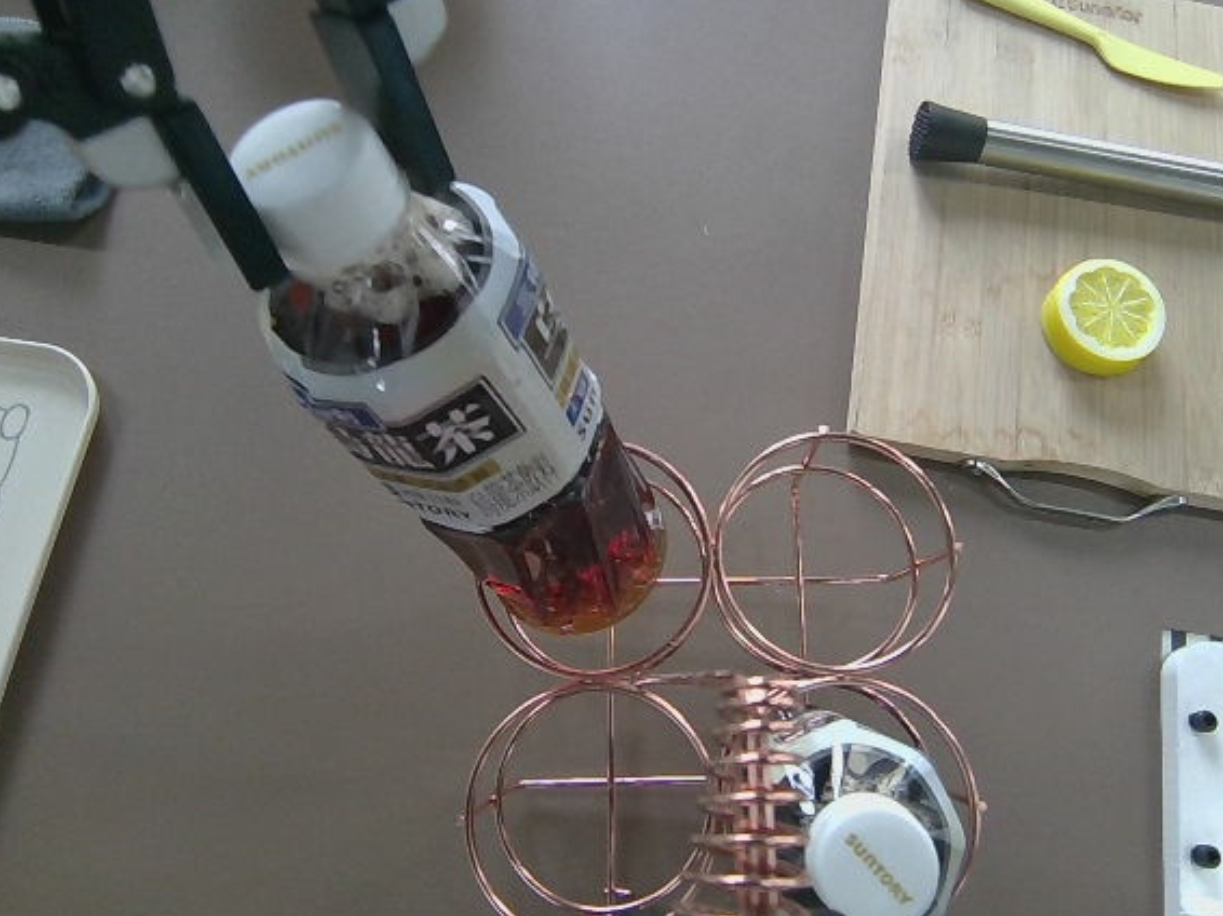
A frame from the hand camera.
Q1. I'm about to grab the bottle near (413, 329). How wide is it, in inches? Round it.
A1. About 3 in

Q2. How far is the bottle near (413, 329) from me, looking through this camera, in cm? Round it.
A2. About 24 cm

